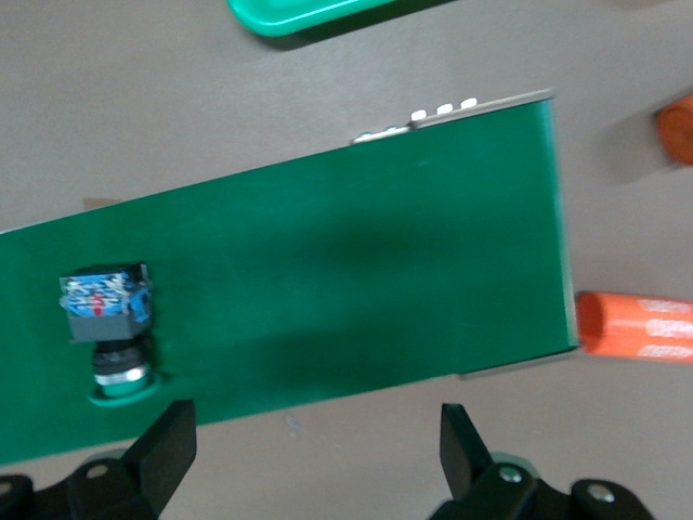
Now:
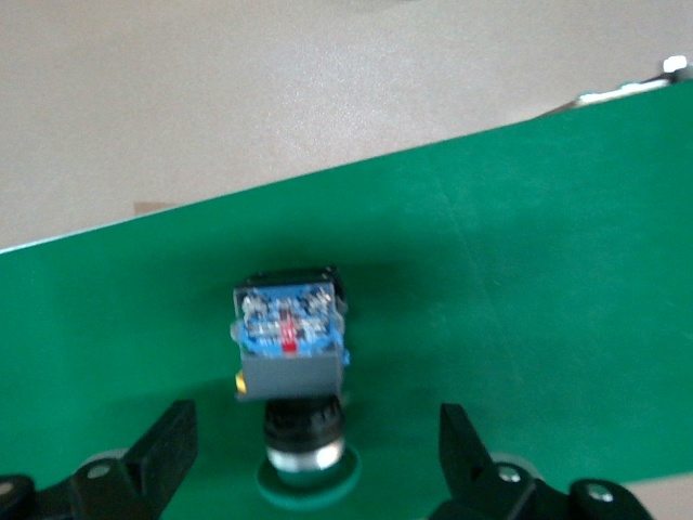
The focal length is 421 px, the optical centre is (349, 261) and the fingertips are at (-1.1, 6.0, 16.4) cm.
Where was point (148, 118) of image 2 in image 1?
[92, 136]
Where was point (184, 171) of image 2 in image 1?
[120, 175]
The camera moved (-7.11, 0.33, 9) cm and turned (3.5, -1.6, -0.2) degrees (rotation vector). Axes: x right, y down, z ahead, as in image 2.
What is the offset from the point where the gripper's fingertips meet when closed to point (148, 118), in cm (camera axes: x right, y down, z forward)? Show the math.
Same point in image 1: (92, 136)
Lens distortion: small
Corrected for the turn = (92, 136) rotated by (-3.5, 1.6, 0.2) degrees = (112, 164)
Parallax in y = 164 - 118 = 46 px
Pixels from centre = 164 - 261 = -97 px
Depth = (focal length × move down - pixels from centre × move ahead) / parallax = (421 × 0.33 - (-97) × 9) / 46 = (138.93 - (-873)) / 46 = 1011.93 / 46 = 22.0 cm
Right of the camera ≈ -10.6 cm
Down from the camera ≈ -7.6 cm
From the fingertips = (right, down, depth) - fingertips = (-10.6, -7.6, 22.0) - (-1.1, 6.0, 16.4) = (-9.5, -13.6, 5.6) cm
Would the fingertips close on that exact spot? no
